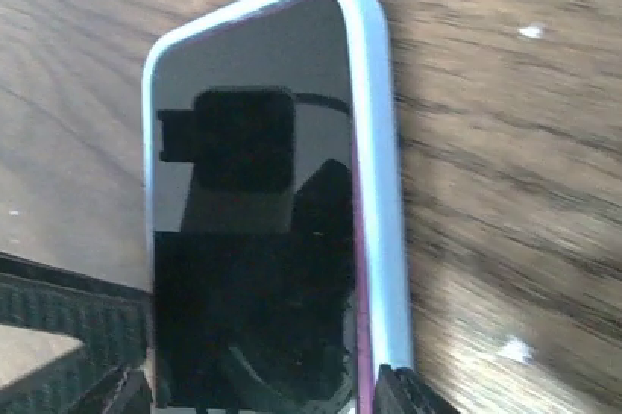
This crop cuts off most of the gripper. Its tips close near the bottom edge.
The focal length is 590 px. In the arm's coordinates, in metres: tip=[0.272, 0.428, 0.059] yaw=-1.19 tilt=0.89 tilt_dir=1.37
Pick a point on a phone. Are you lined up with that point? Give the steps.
Phone: pixel (273, 167)
Where the gripper would land if lowered vertically: (374, 364)
Offset right in the image ≈ -0.027 m
Offset up in the image ≈ 0.040 m
Image right, in the arm's axes = (cos(yaw), sin(yaw)) = (cos(-1.19), sin(-1.19)) = (0.372, -0.928)
Image up, in the arm's axes = (-sin(yaw), cos(yaw)) = (0.928, 0.372)
Move = offset right × image right + offset up × image up = -0.027 × (0.372, -0.928) + 0.040 × (0.928, 0.372) = (0.027, 0.040) m
Target = tip + move = (0.272, 0.428) + (0.027, 0.040) = (0.299, 0.468) m
Length of the move = √(0.027² + 0.040²) = 0.048 m
Lined up (within 0.02 m)? 0.048 ≥ 0.02, so no
